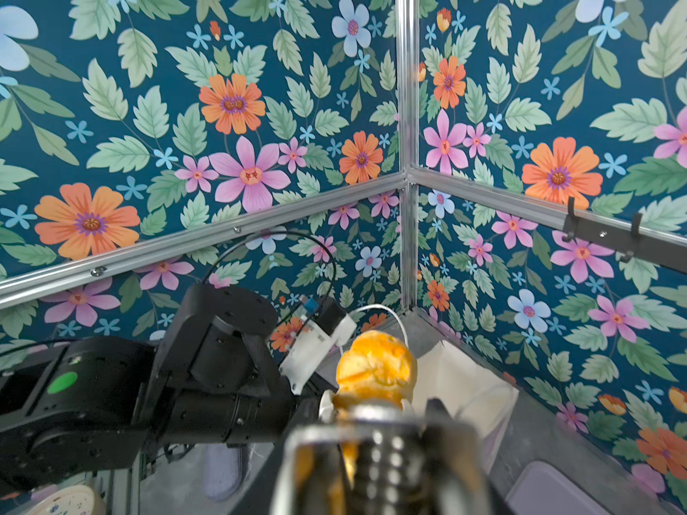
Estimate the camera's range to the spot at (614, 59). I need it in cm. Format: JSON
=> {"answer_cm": 33.1}
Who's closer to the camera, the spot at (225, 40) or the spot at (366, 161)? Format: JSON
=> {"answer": "spot at (225, 40)"}
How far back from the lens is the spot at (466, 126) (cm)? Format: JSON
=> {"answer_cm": 55.4}
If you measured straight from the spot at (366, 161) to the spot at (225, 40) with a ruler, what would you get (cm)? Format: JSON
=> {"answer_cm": 34.0}
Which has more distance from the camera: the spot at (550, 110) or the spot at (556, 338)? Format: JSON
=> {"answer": "spot at (556, 338)"}
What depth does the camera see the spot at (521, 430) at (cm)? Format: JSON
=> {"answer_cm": 55.1}
